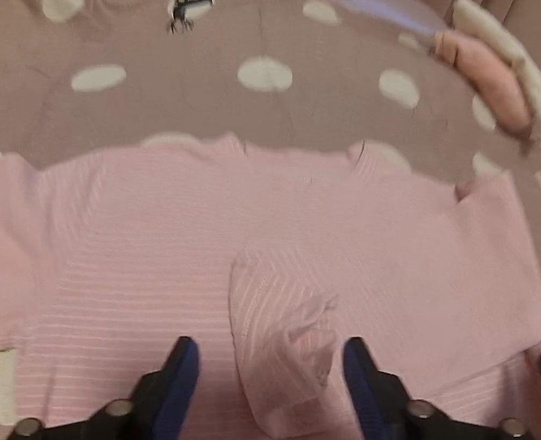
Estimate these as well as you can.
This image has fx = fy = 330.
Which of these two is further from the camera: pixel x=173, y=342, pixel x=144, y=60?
Pixel x=144, y=60

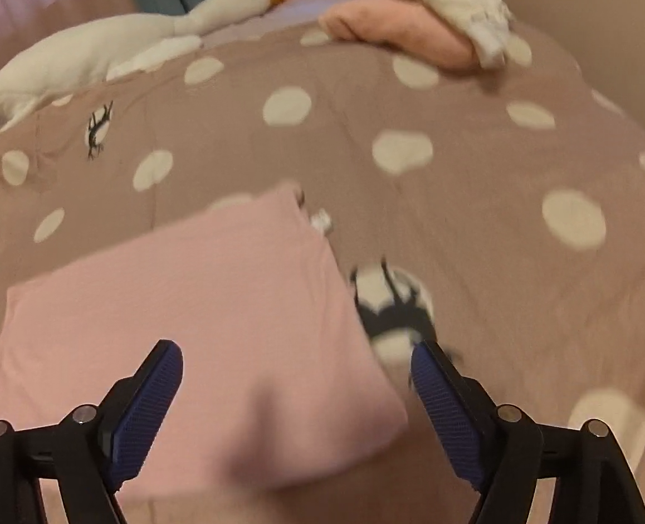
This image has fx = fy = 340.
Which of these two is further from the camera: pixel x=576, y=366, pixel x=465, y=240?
Pixel x=465, y=240

